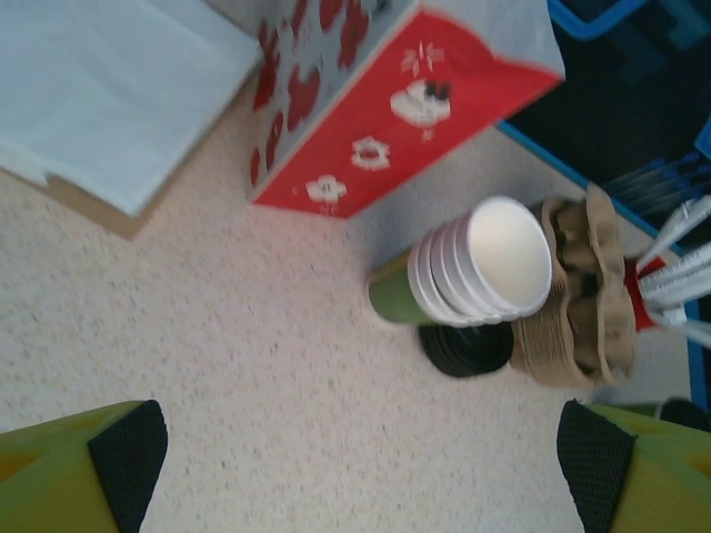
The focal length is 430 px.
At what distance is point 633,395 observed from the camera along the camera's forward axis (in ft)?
2.095

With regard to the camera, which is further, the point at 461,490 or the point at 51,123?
the point at 461,490

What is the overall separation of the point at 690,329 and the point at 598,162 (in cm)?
32.6

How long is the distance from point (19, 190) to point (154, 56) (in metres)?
0.148

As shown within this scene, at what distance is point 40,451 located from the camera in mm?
70

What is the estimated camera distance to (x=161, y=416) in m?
0.092

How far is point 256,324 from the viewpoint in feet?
1.285

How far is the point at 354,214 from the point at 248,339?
0.167 metres

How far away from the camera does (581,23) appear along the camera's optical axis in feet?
1.681

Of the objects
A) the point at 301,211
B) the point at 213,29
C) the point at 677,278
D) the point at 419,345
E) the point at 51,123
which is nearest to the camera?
the point at 51,123

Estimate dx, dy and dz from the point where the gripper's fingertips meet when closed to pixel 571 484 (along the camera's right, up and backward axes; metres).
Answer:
(0.044, -0.011, 0.004)

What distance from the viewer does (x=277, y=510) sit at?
0.361 metres

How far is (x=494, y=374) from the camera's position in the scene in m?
0.516

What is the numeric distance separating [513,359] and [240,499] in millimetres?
341

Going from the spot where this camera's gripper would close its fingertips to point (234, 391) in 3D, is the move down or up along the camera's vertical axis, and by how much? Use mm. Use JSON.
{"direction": "down", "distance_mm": 73}

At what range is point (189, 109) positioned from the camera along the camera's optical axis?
34.8 centimetres

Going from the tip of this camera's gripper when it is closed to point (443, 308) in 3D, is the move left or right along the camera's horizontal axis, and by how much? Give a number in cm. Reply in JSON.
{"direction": "right", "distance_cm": 6.9}

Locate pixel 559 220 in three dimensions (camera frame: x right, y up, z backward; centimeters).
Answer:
(22.9, 5.1, -48.3)

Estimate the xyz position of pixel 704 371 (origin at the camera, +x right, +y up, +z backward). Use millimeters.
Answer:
(622, -188, -761)

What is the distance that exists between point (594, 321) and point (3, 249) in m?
0.516

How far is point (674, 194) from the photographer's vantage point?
0.727 meters

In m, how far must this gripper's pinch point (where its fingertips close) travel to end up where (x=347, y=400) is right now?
0.337

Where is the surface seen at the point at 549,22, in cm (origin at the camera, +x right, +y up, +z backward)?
(11.5, 14.4, -25.3)

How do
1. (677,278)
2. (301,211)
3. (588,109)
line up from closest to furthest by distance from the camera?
1. (301,211)
2. (677,278)
3. (588,109)

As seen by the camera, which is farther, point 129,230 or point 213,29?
point 213,29

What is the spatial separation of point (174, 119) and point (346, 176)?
14.4cm

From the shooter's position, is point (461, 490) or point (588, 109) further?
point (588, 109)
